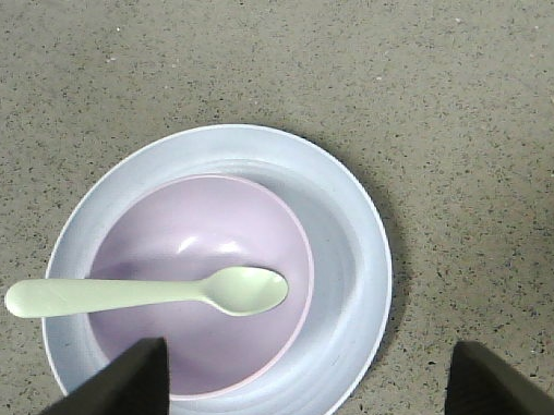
In the gripper's forward direction, the gap from the tips to the spoon measures 7.9 inches.
Depth-wise, along the approach, the purple bowl lies in front of the fingers by 9.3 inches.
Compared with the fingertips, the purple bowl sits off to the side by 2.8 inches to the left.
The lateral move that lines the hand up with the spoon is 1.6 inches to the left.
